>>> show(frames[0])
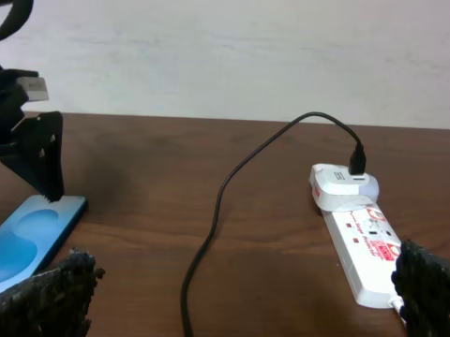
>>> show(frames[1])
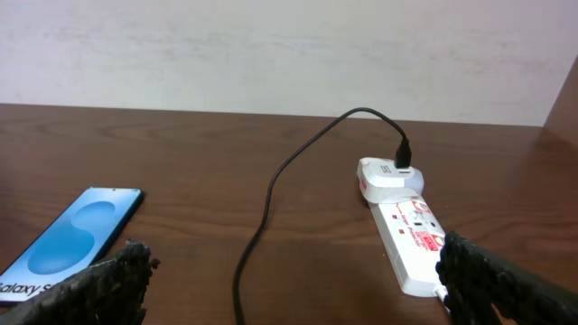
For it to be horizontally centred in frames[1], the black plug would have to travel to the left.
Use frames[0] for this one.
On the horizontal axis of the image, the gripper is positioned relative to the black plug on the left.
